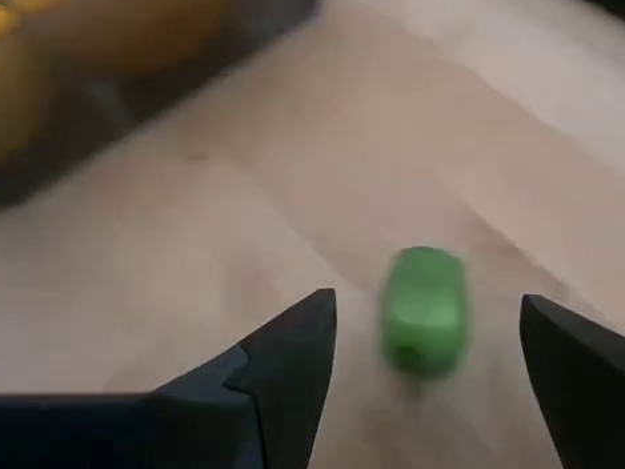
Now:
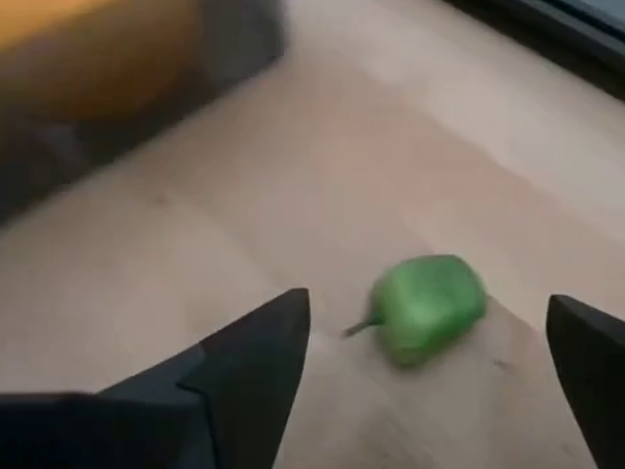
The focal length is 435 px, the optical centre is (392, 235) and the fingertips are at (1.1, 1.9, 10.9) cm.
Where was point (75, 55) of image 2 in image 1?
[115, 8]
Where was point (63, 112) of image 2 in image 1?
[106, 69]
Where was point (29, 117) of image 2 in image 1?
[76, 73]
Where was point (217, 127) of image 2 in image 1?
[254, 83]
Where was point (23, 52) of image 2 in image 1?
[67, 6]
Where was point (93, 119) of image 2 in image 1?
[136, 74]
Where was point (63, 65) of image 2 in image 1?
[104, 20]
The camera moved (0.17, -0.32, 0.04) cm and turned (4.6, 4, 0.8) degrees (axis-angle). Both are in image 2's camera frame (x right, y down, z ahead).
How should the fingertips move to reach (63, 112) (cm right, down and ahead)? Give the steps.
In image 1: (106, 69)
Lens distortion: small
Corrected for the turn = (106, 69) rotated by (-4.6, -4, -0.8) degrees = (67, 105)
Disparity in y = 105 - 112 = -7 px, too small to triangulate
Estimated depth ≈ 15.3 cm
Right of the camera ≈ -11.8 cm
Down from the camera ≈ -4.4 cm
From the fingertips = (right, down, depth) - fingertips = (-11.8, -4.4, 15.3) - (1.1, 1.9, 10.9) = (-12.9, -6.3, 4.4) cm
Is that point where the fingertips would close? no
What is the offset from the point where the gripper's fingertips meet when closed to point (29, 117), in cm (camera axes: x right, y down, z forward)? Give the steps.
In image 1: (76, 73)
Lens distortion: small
Corrected for the turn = (76, 73) rotated by (-4.6, -4, -0.8) degrees = (34, 109)
Disparity in y = 109 - 117 = -8 px, too small to triangulate
Estimated depth ≈ 14.7 cm
Right of the camera = (x - centre x) × depth / focal length = (29 - 392) × 14.7 / 435 = -12.3 cm
Down from the camera = (y - centre y) × depth / focal length = (117 - 235) × 14.7 / 435 = -4.0 cm
From the fingertips = (right, down, depth) - fingertips = (-12.3, -4.0, 14.7) - (1.1, 1.9, 10.9) = (-13.4, -5.9, 3.8) cm
Is that point where the fingertips would close? no
